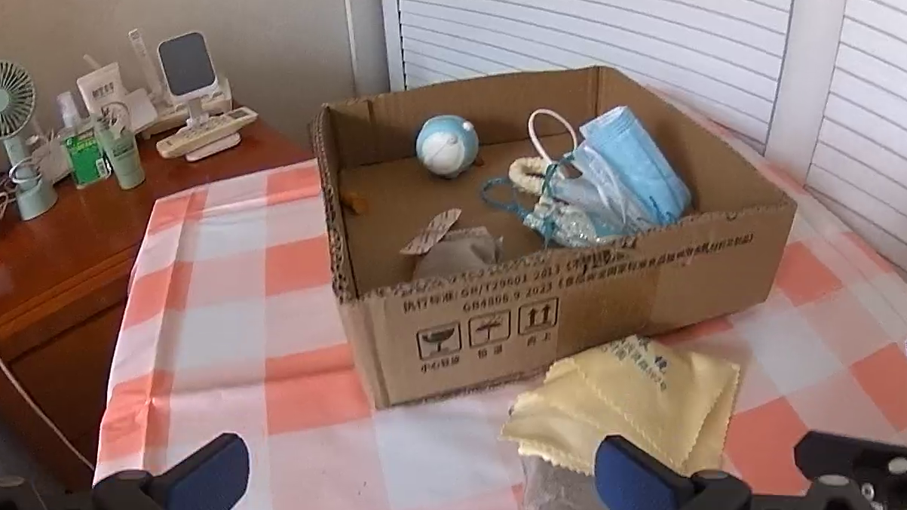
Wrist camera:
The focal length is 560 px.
**Question:** If a laser dot intended for the blue round plush toy at (444, 149) fell on the small fan at (1, 118), would the dot be off to the right or left of where it should be?
A. right B. left
**Answer:** B

**Question:** Sorting the blue round plush toy at (444, 149) and the wooden nightstand at (74, 244) by pixel row counted from the top, smallest first, which ends up first in the list: the wooden nightstand at (74, 244) or the blue round plush toy at (444, 149)?
A. the wooden nightstand B. the blue round plush toy
**Answer:** B

**Question:** Which object has less sideways clearance from the picture's left border, the blue round plush toy at (444, 149) or the wooden nightstand at (74, 244)?
A. the wooden nightstand B. the blue round plush toy
**Answer:** A

